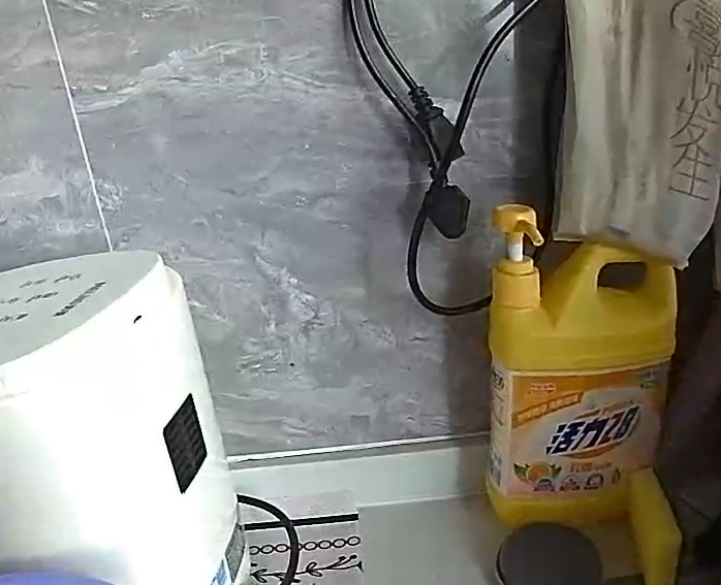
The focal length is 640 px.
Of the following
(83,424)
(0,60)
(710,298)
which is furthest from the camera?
(710,298)

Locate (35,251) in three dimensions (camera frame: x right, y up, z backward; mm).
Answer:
(-245, 40, -445)

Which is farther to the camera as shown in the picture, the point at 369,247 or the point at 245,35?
the point at 369,247

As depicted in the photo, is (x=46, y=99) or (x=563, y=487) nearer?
(x=46, y=99)

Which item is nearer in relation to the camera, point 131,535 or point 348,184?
point 131,535

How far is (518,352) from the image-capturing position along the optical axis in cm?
42.1

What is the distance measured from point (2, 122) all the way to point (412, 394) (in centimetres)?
38.1

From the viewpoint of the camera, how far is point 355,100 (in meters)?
0.43

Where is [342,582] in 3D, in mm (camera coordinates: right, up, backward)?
(-7, -211, -435)

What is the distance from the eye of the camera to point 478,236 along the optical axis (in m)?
0.46

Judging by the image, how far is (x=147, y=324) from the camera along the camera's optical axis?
30.5cm

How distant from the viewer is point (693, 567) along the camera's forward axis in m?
0.40

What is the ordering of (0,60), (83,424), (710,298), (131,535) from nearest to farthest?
(83,424), (131,535), (0,60), (710,298)

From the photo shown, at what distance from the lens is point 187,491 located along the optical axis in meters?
0.33

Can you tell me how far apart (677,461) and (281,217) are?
0.37 m

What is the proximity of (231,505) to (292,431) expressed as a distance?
0.12 meters

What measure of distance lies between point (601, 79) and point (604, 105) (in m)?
0.02

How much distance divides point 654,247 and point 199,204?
1.041 feet

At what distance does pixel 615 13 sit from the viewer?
14.20 inches

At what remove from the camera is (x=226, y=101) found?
426 mm

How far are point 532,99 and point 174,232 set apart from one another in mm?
281

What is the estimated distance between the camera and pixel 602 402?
427 millimetres

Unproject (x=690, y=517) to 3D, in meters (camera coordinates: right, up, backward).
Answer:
(0.278, -0.155, -0.443)
